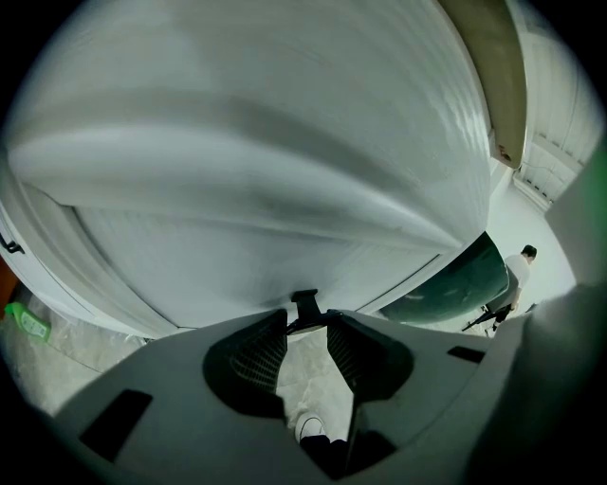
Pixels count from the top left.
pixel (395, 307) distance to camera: 68 centimetres
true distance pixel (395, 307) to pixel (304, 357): 56 centimetres
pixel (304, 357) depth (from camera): 45 centimetres
